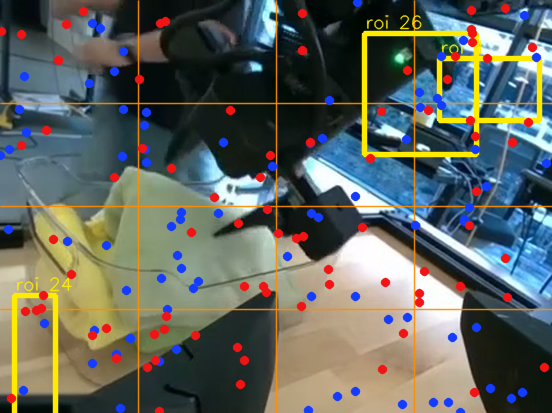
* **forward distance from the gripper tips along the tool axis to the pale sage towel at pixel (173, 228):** 21 cm
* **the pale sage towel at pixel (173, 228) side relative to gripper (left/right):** left
